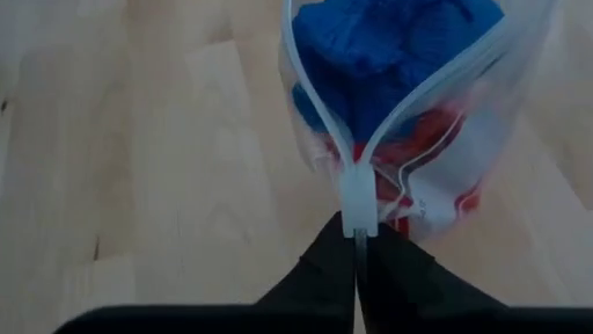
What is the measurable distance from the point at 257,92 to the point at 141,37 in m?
0.120

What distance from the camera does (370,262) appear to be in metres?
0.080

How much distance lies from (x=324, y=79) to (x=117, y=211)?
0.181 meters

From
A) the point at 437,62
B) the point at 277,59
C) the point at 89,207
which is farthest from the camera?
the point at 277,59

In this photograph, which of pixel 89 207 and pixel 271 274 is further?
pixel 89 207

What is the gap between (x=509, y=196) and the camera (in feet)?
0.655

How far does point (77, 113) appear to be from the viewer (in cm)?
28.2

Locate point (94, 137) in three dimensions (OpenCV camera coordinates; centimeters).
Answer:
(-14.1, -2.1, 27.0)

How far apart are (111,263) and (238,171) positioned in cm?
8.7

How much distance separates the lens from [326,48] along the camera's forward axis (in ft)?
0.350

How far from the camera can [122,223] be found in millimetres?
231

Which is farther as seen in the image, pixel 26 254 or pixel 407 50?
pixel 26 254

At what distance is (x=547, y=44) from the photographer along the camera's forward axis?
260 mm

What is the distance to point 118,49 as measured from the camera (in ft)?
1.017

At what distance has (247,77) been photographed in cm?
28.1

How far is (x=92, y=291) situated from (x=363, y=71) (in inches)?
7.49

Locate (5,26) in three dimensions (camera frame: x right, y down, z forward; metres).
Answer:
(-0.254, -0.123, 0.340)
